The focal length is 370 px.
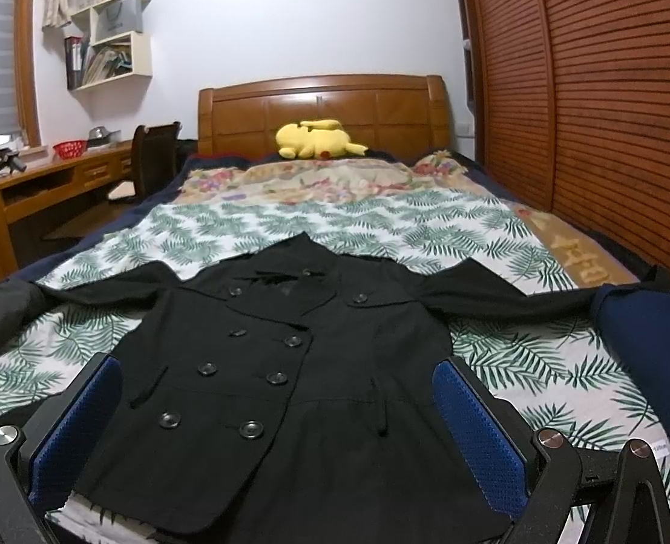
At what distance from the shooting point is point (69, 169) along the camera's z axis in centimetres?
144.5

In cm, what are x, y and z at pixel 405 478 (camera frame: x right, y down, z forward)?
(6.6, 17.5, 28.0)

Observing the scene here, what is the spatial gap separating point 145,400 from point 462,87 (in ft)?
7.38

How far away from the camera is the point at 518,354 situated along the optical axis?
0.46 m

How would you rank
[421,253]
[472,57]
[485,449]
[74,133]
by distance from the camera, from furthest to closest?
[74,133]
[472,57]
[421,253]
[485,449]

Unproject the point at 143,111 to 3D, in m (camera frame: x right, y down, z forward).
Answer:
(-1.223, -1.049, 2.036)

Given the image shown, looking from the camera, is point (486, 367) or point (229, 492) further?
point (486, 367)

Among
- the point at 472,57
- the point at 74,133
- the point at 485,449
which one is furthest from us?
the point at 74,133

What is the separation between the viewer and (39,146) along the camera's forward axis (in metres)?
1.55

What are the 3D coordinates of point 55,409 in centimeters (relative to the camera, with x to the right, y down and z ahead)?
(-6.7, 3.6, 6.9)

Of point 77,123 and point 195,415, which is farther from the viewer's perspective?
point 77,123

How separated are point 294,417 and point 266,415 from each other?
0.03m

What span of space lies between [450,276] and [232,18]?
2110 millimetres

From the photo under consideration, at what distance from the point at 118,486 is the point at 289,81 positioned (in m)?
2.13

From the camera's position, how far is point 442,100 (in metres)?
1.94

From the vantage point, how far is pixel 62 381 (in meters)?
0.38

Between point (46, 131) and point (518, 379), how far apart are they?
8.045 feet

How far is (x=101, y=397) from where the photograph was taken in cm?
8.7

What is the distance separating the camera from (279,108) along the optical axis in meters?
1.95

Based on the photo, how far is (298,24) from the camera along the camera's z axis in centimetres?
183.8

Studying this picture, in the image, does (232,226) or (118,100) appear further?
(118,100)

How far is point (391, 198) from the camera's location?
1.23 metres

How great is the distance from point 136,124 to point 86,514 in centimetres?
245.4
